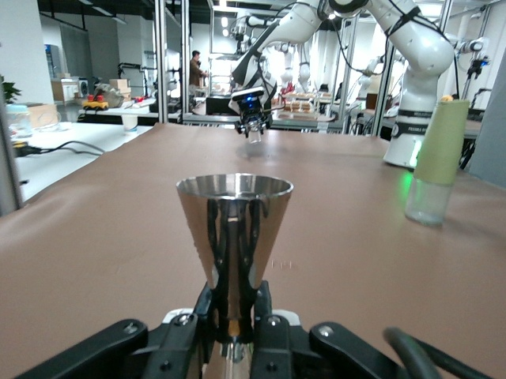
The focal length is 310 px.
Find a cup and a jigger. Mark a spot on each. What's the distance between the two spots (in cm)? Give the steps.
Cup: at (129, 120), depth ~ 134.6 cm
Jigger: at (234, 211), depth ~ 10.0 cm
Difference across the image ~ 63.9 cm
Depth difference = 134.6 - 10.0 = 124.6 cm
Total distance = sqrt(difference across the image**2 + depth difference**2) = sqrt(63.9**2 + 124.6**2) = 140.0 cm
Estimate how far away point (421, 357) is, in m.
0.13
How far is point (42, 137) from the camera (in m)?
1.18
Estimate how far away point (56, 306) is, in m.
0.33
